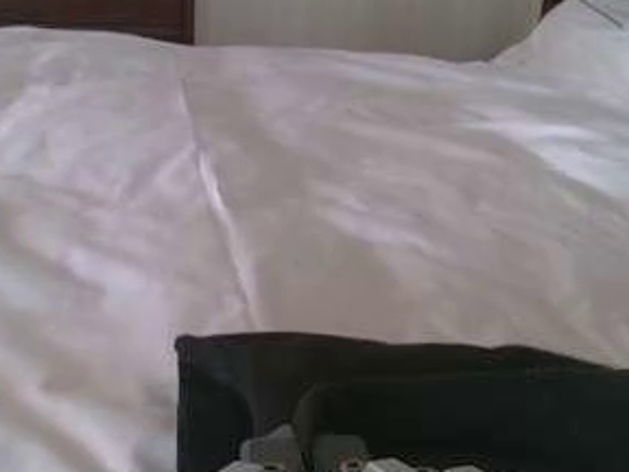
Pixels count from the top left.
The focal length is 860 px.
**Estimate how far from the lens point (x=424, y=195) is.**
0.780m

**Estimate the distance between the camera and point (x=60, y=204).**
0.699m

**What distance is point (x=422, y=44) from the camera at?**
3.758m

**How far off is point (x=409, y=331) from whoever took this picture?**
0.543m

**Need depth of point (x=18, y=230) from the camera.**
0.619m

**closer one? point (x=433, y=114) / point (x=335, y=75)**
Point (x=433, y=114)

